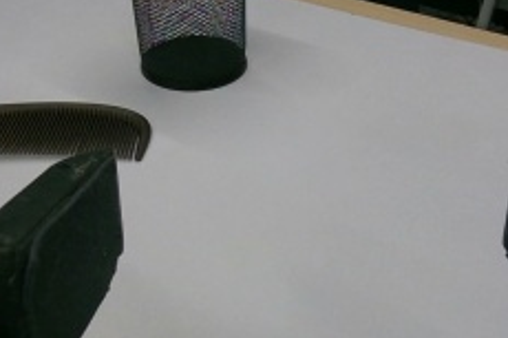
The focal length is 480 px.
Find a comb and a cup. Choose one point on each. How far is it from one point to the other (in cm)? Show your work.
Comb: pixel (14, 129), depth ≈ 29.3 cm
Cup: pixel (184, 1), depth ≈ 31.0 cm
Difference across the image ≈ 13.1 cm
Depth difference = 31.0 - 29.3 = 1.7 cm
Distance = √(difference across the image² + depth difference²) = √(13.1² + 1.7²) = 13.2 cm
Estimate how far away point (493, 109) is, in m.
0.34
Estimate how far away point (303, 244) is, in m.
0.24
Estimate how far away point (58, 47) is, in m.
0.40
